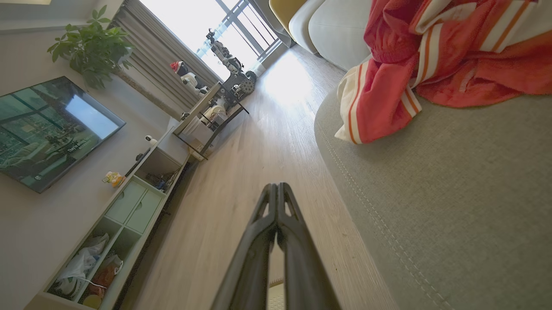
<question>Given the spot at pixel (131, 115) and the spot at pixel (199, 23), return the one closer to the camera.</question>
<answer>The spot at pixel (131, 115) sits closer.</answer>
<question>What is the depth value of the spot at pixel (119, 283)? No need to be exact.</question>
<answer>The depth is 1.3 m.</answer>
<question>Is the spot at pixel (94, 237) in front of the spot at pixel (466, 183), as seen from the camera?</question>
<answer>No</answer>
<question>farther from camera: the spot at pixel (136, 93) or the spot at pixel (182, 223)?</question>
<answer>The spot at pixel (136, 93), it's more distant.</answer>
<question>How far is the spot at pixel (119, 283) located from the spot at pixel (182, 223)? No need to be exact.</question>
<answer>Straight line: 0.5 m.</answer>
